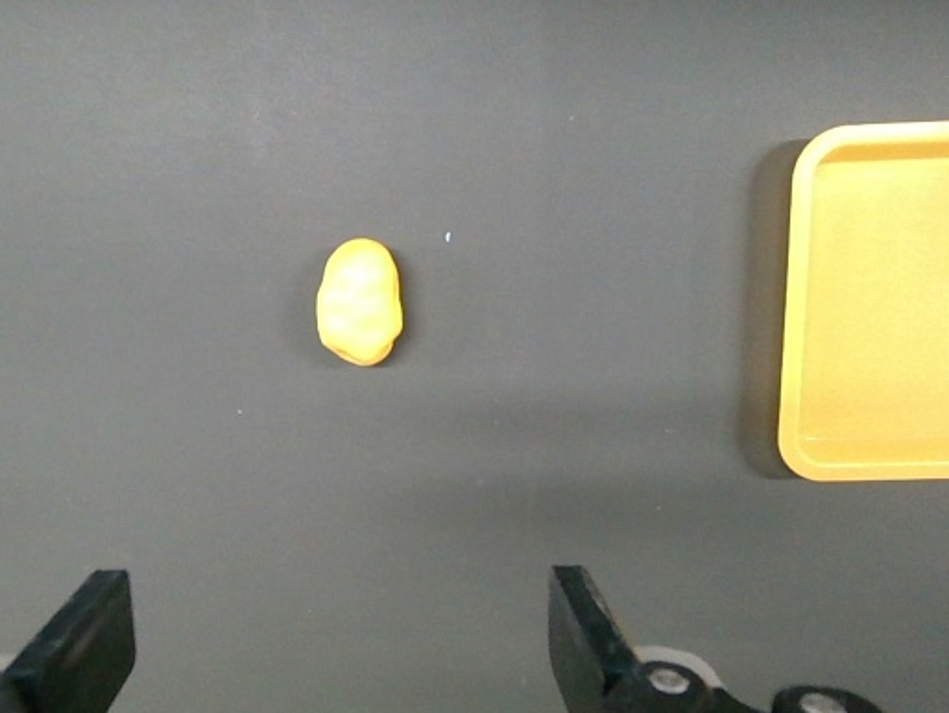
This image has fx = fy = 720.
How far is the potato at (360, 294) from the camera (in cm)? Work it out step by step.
Physical size: about 9.4 cm
Edge pixels: (360, 239), (360, 366)
Apparent size = 366 - 239 = 127 px
Distance from the camera = focal length * physical size / apparent size = 720 * 9.4 / 127 = 53.3 cm
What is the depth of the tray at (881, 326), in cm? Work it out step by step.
Physical size: about 25.8 cm
Edge pixels: (874, 126), (874, 479)
Apparent size = 479 - 126 = 353 px
Distance from the camera = focal length * physical size / apparent size = 720 * 25.8 / 353 = 52.6 cm
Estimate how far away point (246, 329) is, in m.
0.570
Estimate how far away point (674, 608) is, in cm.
59.2
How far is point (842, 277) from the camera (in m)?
0.538
